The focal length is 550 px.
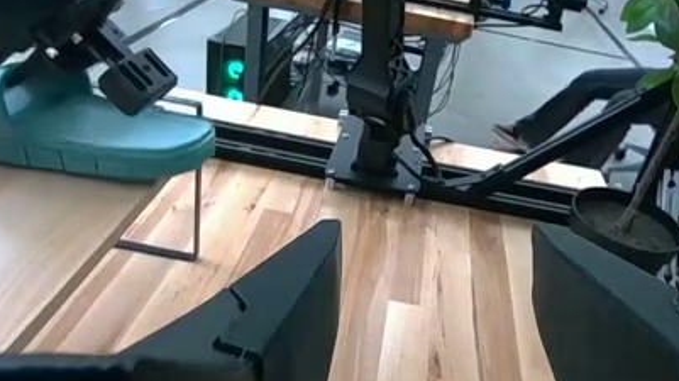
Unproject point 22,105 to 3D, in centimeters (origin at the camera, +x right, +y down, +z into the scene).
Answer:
(-23.6, -6.4, 43.1)

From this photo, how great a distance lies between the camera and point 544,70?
3634mm

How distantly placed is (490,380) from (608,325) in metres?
0.482

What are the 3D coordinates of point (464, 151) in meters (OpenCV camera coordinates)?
(0.201, -0.062, 0.862)

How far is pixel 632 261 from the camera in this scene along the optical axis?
1.816 feet

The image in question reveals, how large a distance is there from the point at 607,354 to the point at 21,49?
0.421 meters

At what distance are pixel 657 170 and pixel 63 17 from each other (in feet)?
1.981

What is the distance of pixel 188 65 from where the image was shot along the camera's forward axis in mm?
3283

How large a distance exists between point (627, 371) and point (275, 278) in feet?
0.159

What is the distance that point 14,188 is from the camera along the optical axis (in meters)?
0.431

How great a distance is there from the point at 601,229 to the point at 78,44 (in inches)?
20.68

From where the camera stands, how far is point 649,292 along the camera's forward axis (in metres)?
0.071

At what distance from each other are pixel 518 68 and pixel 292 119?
3119 mm

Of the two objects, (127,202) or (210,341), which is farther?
(127,202)

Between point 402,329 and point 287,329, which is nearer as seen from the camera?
point 287,329

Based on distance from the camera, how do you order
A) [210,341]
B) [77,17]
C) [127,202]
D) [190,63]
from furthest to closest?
[190,63], [127,202], [77,17], [210,341]

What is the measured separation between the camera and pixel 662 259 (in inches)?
21.74

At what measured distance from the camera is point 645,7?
0.447m

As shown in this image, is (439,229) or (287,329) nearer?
(287,329)

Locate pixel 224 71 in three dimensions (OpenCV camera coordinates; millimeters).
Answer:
(-482, -505, 2357)

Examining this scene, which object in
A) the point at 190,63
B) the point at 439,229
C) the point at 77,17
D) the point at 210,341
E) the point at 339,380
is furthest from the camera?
the point at 190,63

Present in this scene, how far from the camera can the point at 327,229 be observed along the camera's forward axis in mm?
103

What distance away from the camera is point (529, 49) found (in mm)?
3964
